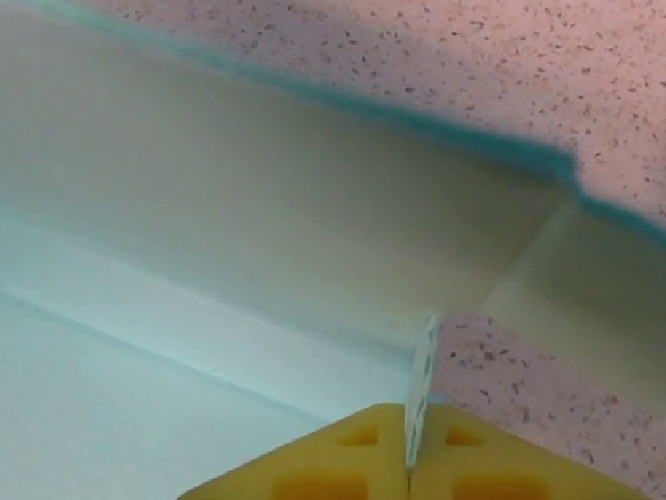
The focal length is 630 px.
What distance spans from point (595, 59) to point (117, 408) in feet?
0.71

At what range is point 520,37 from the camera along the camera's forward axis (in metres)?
0.24

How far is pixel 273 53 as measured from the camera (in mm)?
246

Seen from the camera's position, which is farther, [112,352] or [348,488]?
[112,352]

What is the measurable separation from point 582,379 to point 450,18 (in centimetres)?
15.1

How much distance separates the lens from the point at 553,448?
189 mm

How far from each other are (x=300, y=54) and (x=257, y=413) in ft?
0.45

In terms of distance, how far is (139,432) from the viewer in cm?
20.0

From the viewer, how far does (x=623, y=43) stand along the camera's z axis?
24.1cm

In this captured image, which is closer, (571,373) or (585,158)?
(571,373)

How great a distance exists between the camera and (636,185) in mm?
218

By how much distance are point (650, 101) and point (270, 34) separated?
0.506 feet

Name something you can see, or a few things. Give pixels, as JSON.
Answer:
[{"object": "long side wall", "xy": [206, 187]}]

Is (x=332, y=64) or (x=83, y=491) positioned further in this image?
(x=332, y=64)

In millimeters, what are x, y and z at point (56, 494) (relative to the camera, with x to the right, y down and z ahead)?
(-78, 69, 191)

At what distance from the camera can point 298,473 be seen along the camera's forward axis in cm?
7.3

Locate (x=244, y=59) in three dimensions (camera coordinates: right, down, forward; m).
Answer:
(-0.034, -0.075, 0.244)

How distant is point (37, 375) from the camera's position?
0.20 m
